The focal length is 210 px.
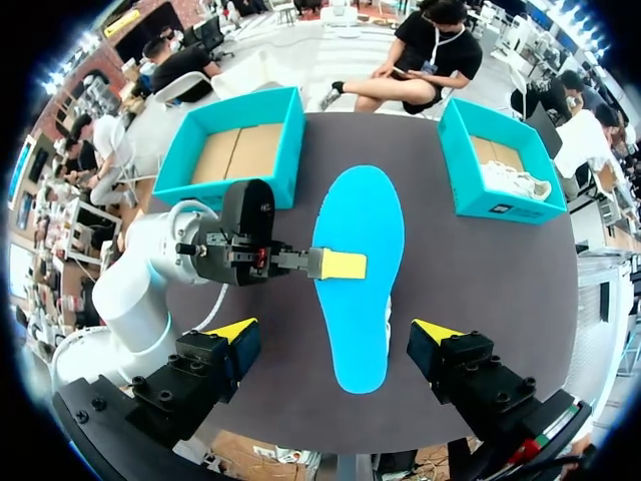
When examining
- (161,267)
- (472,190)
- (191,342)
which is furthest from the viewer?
(472,190)

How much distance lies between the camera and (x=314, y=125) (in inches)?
21.64

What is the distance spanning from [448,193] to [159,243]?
0.600m

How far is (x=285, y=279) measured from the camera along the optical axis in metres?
0.460

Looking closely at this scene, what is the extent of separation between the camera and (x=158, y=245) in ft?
0.622

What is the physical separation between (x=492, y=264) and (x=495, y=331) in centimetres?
17.8

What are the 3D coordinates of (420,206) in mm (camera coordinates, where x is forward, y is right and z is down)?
(479, 207, -96)

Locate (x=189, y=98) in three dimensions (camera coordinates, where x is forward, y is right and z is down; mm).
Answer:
(1081, -1178, -1198)

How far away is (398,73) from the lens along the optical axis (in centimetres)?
80.1

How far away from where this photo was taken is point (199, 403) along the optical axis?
0.043 metres

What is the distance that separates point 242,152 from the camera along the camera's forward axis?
53.7cm

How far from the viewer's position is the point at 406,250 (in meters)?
0.459

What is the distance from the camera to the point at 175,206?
0.208 meters

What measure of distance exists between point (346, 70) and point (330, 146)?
2026 mm

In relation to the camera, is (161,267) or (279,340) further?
(279,340)

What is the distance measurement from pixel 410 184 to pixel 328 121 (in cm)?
30.7

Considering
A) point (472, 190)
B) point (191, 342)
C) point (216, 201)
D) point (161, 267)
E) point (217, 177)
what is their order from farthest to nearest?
point (217, 177) > point (216, 201) > point (472, 190) > point (161, 267) > point (191, 342)

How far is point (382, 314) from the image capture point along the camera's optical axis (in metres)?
0.192

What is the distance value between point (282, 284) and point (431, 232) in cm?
36.3

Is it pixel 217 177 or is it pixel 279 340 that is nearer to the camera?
pixel 279 340

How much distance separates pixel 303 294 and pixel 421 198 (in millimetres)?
359

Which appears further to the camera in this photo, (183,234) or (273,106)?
(273,106)

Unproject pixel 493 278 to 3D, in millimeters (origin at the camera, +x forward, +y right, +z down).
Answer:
(428, 408, 81)
